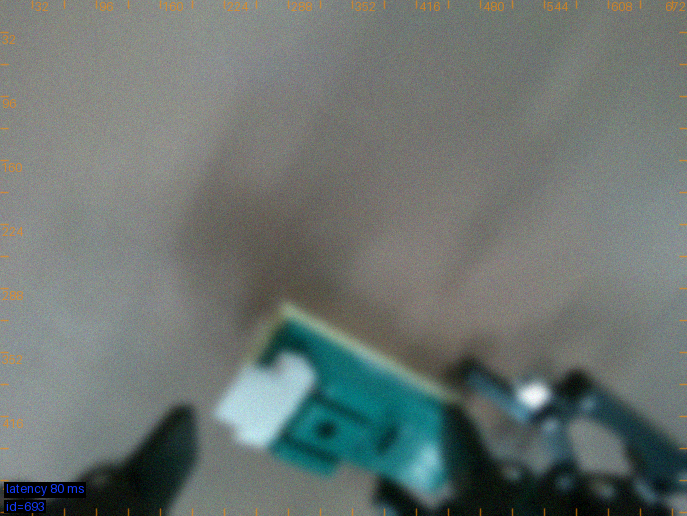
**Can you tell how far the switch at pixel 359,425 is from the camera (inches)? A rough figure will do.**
7 in

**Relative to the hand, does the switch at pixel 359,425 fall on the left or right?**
right

